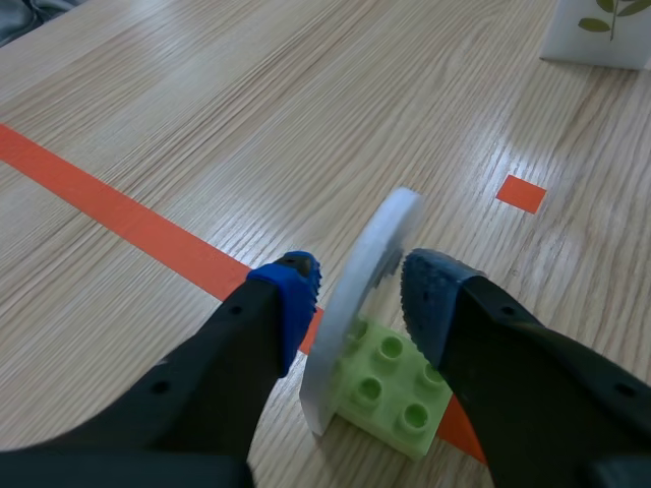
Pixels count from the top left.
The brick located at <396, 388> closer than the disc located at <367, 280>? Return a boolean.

false

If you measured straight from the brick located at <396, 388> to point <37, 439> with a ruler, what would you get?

133mm

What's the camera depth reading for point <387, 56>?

269mm

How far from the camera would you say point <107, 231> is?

199mm

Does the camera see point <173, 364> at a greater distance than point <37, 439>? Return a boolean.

false

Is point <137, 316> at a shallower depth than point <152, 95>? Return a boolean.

true

